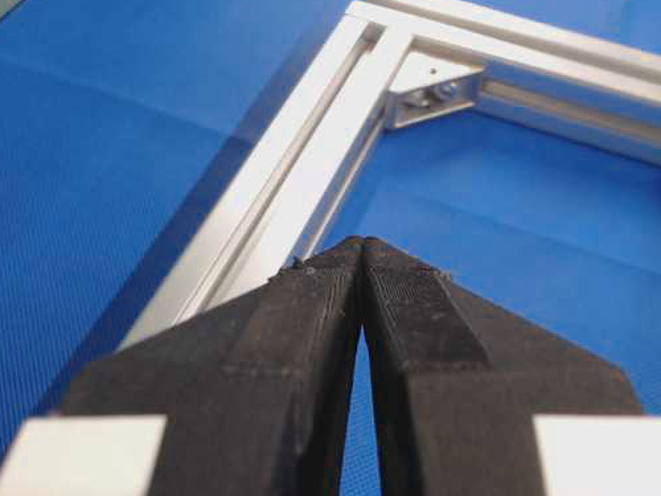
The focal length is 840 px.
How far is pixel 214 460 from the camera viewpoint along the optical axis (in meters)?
0.066

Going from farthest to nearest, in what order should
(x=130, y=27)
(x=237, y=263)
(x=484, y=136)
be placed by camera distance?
(x=130, y=27) > (x=484, y=136) > (x=237, y=263)

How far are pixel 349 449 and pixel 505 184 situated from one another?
126mm

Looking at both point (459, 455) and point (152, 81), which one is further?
point (152, 81)

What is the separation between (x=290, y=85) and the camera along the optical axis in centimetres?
34.9

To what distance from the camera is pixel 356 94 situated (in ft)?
1.018

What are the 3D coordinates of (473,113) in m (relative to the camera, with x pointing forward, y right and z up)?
(0.342, 0.059, 0.055)

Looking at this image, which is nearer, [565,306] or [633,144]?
[565,306]

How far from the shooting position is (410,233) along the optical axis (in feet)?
0.979

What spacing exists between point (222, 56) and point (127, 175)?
7.8 centimetres

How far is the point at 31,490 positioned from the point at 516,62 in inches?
11.42

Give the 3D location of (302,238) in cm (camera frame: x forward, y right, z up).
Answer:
(27.0, -0.9, 0.3)

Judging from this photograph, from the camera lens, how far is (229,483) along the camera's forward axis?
0.064 metres

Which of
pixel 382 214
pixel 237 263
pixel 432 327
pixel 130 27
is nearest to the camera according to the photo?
pixel 432 327

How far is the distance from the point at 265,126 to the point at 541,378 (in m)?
0.268

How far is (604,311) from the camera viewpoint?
0.279m

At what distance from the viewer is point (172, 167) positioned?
316 millimetres

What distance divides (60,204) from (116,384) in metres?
0.240

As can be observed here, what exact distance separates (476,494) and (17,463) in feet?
0.116

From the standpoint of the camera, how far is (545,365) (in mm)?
77

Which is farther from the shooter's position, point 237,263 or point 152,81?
point 152,81

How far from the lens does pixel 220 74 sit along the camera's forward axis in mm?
352

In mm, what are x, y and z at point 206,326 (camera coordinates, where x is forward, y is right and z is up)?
(94, -14, -9)
